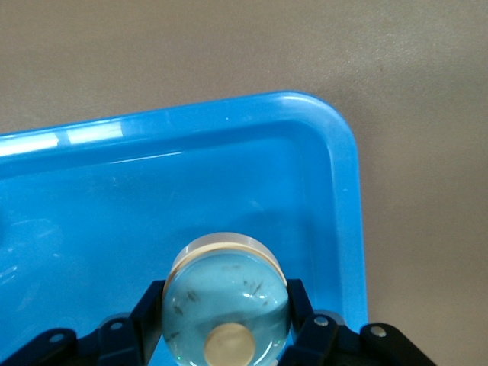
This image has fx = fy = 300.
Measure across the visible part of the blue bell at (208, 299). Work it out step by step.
Real span: about 5.4 cm
Edges: (162, 299), (288, 299)
Span in the image = 288 - 162 = 126 px
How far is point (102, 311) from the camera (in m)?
0.202
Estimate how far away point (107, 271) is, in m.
0.195
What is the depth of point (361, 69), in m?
0.167
